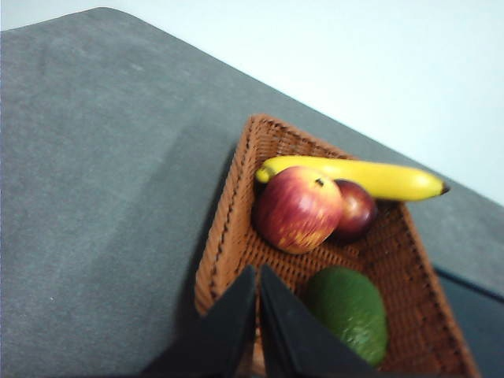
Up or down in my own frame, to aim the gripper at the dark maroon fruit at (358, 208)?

The gripper should go down.

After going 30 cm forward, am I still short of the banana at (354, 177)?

no

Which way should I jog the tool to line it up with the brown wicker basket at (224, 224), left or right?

Left, no doubt.

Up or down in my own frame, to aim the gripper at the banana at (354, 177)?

You'd move down.

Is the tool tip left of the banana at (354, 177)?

yes

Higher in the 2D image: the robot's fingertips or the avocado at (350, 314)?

In the 2D image, the robot's fingertips appear higher than the avocado at (350, 314).

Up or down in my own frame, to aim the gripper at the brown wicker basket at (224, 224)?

It's down in the gripper's frame.

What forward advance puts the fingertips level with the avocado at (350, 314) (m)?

Still 0.083 m.

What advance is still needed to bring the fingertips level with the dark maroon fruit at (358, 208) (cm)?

Looks like 20.1 cm.

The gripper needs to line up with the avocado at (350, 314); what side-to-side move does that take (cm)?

It's 5.9 cm to the right.

